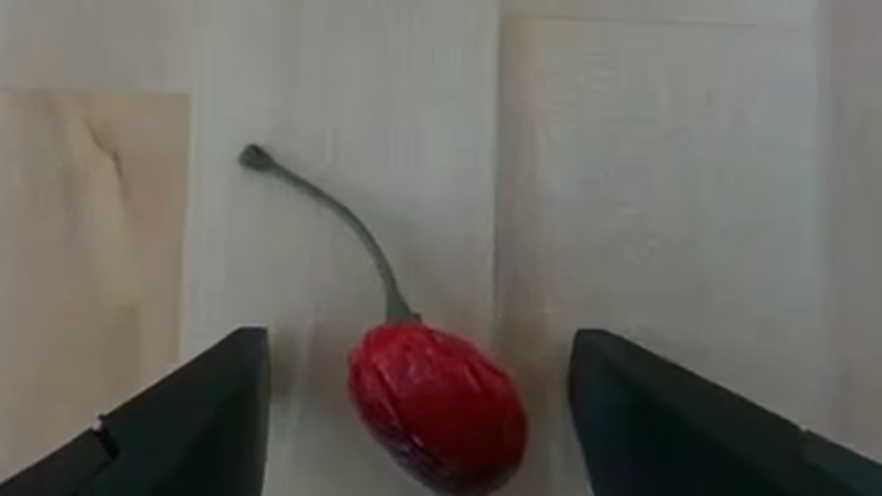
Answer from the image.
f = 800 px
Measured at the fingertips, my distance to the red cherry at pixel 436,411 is 15 mm.
